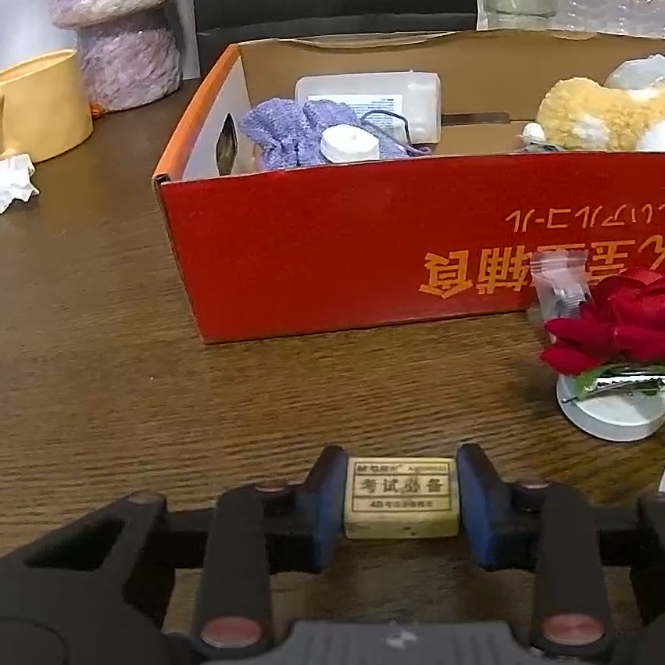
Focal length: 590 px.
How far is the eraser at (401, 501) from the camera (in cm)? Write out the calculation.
Actual size ~ 2.0 cm
Endpoints: (401, 457), (401, 539)
Size in the image = 539 - 457 = 82 px
Distance = focal length * actual size / size in the image = 590 * 2.0 / 82 = 14.4 cm
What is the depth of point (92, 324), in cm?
23.6
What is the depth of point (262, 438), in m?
0.186
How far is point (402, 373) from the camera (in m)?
0.209
